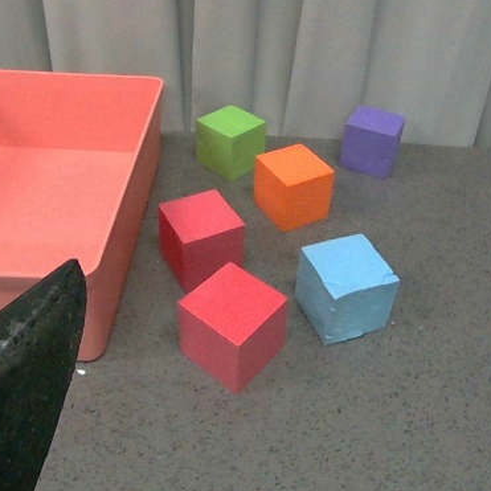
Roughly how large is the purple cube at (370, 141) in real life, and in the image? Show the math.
Real span ≈ 7.9 cm
Endpoints: (363, 172), (378, 110)
Span in the image = √((378 - 363)² + (172 - 110)²) = 64 px
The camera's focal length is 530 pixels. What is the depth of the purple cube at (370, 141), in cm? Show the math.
Depth = focal length × real span / span in the image = 530 × 7.9 / 64 = 65.4 cm
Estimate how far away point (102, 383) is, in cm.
39.4
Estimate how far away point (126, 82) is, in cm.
61.3
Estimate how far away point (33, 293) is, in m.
0.087
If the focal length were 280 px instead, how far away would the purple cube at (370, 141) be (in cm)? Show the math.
Depth = focal length × real span / span in the image = 280 × 7.9 / 64 = 34.6 cm
